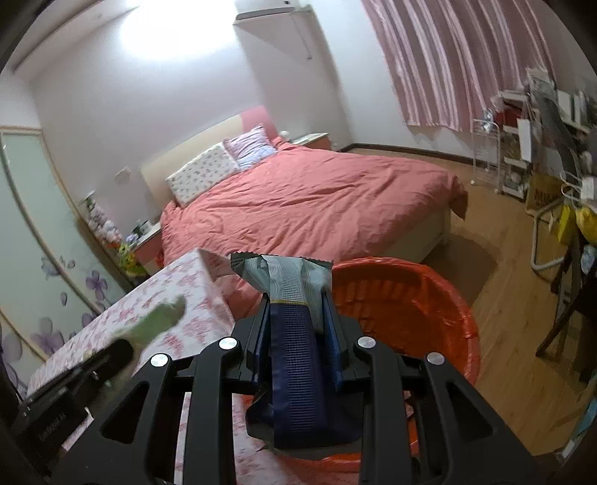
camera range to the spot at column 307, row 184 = 127.9 cm
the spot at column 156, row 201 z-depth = 193.9 cm
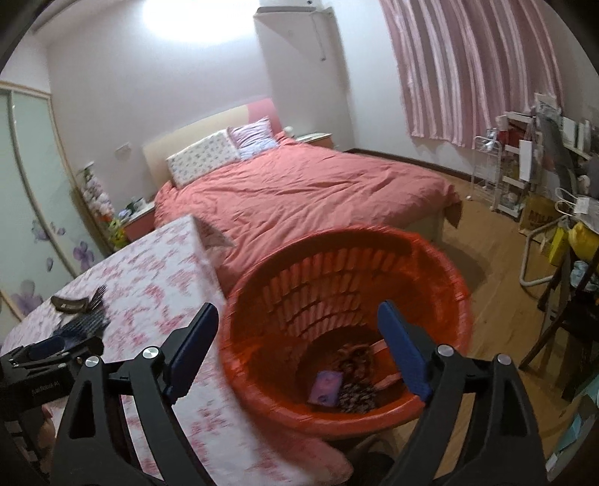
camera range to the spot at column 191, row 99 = 181.2 cm
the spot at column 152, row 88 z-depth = 155.0 cm
